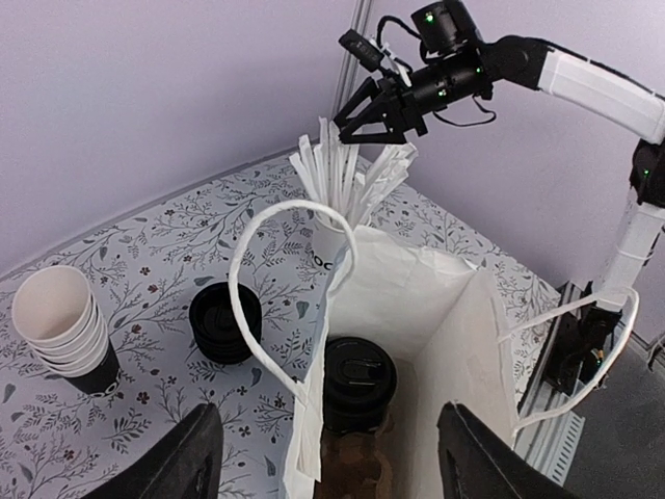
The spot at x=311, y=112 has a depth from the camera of 0.866m.
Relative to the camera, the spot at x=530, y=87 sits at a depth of 0.340m.
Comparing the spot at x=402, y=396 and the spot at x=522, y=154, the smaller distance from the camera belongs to the spot at x=402, y=396.
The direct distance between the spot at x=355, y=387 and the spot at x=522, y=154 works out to 0.620m.
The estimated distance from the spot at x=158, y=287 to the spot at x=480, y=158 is 0.698m.
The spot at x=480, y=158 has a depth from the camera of 0.735m.
